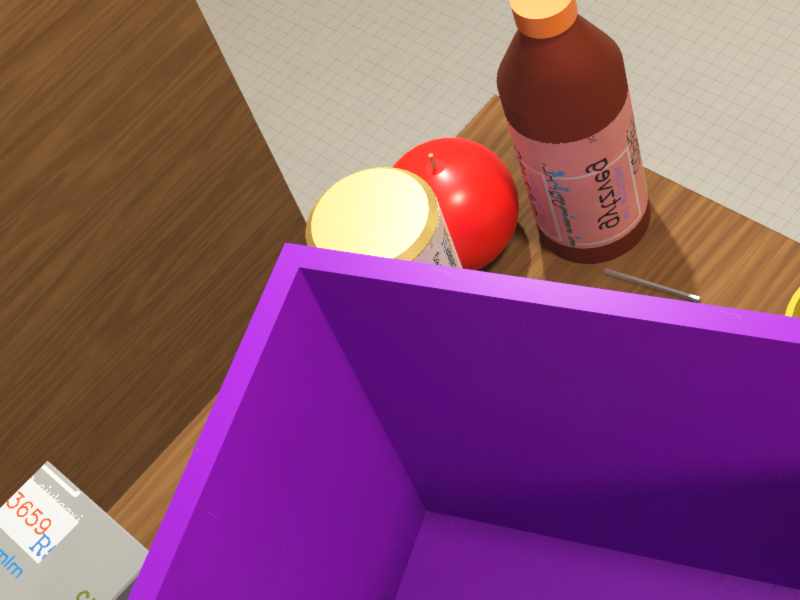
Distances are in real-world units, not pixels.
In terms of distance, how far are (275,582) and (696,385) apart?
0.186 m

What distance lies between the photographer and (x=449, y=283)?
0.562 meters

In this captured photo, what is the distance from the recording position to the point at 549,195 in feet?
2.549

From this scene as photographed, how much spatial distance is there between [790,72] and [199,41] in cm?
98.6

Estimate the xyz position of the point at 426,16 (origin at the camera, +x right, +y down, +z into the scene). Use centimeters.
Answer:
(3.7, -40.1, 212.6)

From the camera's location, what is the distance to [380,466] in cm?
69.2

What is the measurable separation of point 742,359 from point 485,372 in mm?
115

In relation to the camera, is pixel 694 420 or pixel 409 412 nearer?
pixel 694 420

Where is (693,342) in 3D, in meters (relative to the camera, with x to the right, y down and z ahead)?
(0.104, 0.015, 0.534)

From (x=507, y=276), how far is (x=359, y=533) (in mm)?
178

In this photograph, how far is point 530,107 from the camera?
724 millimetres

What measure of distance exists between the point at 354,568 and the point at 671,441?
0.537 ft

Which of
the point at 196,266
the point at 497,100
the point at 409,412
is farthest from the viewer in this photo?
the point at 196,266

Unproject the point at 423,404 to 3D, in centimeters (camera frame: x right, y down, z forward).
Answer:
(1.0, 4.5, 65.2)

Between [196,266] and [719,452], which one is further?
[196,266]

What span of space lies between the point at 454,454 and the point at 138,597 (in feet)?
0.674

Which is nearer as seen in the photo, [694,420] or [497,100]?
[694,420]

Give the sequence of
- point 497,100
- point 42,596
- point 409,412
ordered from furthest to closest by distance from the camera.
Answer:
1. point 497,100
2. point 409,412
3. point 42,596

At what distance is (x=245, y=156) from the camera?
1.282 m

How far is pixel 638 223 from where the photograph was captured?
809 mm

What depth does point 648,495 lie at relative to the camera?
0.655m

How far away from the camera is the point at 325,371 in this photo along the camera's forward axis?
24.43 inches

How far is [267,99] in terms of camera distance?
2.112 meters
